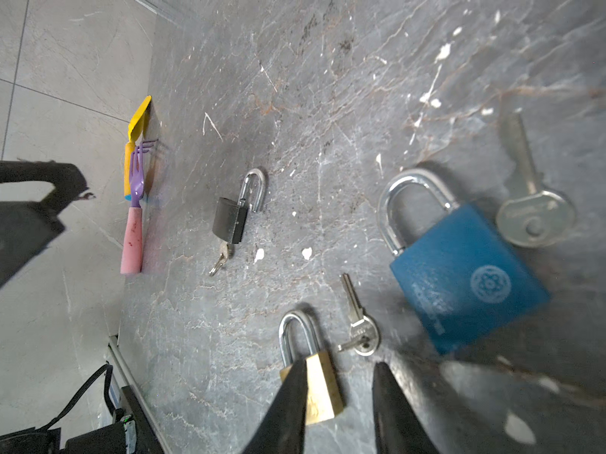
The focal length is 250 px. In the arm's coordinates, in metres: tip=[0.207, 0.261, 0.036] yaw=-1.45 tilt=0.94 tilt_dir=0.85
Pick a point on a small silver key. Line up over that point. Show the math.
Small silver key: at (364, 341)
Where the gripper would land: (375, 356)
Error right in the image ≈ -0.004 m
Error up in the image ≈ 0.005 m
Image right, in the arm's axes = (cos(yaw), sin(yaw)) = (cos(-1.45), sin(-1.45)) = (0.121, -0.993)
Image up, in the arm's axes = (-sin(yaw), cos(yaw)) = (0.993, 0.121)
Move = error right · image right + error up · image up = -0.004 · (0.121, -0.993) + 0.005 · (0.993, 0.121) = (0.004, 0.005) m
Goal = tip + move = (0.207, 0.261) + (0.004, 0.005) = (0.211, 0.266) m
Length of the move = √(0.004² + 0.005²) = 0.006 m
Lined up before moving (within 0.02 m)? 0.006 < 0.02, so yes
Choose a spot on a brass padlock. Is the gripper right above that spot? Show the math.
Brass padlock: at (324, 405)
Where the gripper would land: (375, 356)
Error right in the image ≈ -0.024 m
Error up in the image ≈ -0.023 m
Image right, in the arm's axes = (cos(yaw), sin(yaw)) = (cos(-1.45), sin(-1.45)) = (0.121, -0.993)
Image up, in the arm's axes = (-sin(yaw), cos(yaw)) = (0.993, 0.121)
Move = error right · image right + error up · image up = -0.024 · (0.121, -0.993) + (-0.023) · (0.993, 0.121) = (-0.026, 0.021) m
Goal = tip + move = (0.207, 0.261) + (-0.026, 0.021) = (0.181, 0.282) m
Length of the move = √((-0.026)² + 0.021²) = 0.033 m
Lined up (within 0.02 m)? 0.033 ≥ 0.02, so no
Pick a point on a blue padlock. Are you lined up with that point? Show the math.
Blue padlock: at (466, 281)
Where the gripper would land: (375, 356)
Error right in the image ≈ 0.044 m
Error up in the image ≈ 0.031 m
Image right, in the arm's axes = (cos(yaw), sin(yaw)) = (cos(-1.45), sin(-1.45)) = (0.121, -0.993)
Image up, in the arm's axes = (-sin(yaw), cos(yaw)) = (0.993, 0.121)
Move = error right · image right + error up · image up = 0.044 · (0.121, -0.993) + 0.031 · (0.993, 0.121) = (0.036, -0.040) m
Goal = tip + move = (0.207, 0.261) + (0.036, -0.040) = (0.243, 0.221) m
Length of the move = √(0.036² + (-0.040)²) = 0.054 m
Lined up (within 0.02 m)? 0.054 ≥ 0.02, so no
